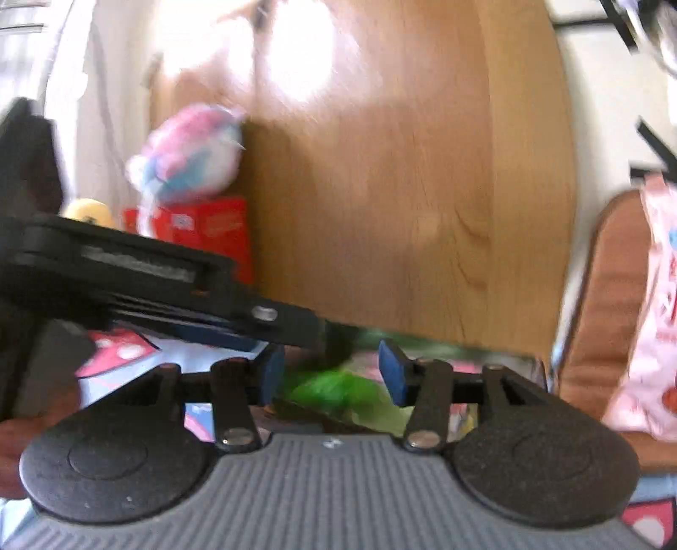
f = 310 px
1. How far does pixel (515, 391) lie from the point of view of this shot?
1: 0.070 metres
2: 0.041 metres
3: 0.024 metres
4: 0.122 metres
1
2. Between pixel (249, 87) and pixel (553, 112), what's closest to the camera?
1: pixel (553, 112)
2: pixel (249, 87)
1
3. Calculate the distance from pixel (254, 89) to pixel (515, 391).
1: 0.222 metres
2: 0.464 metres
2
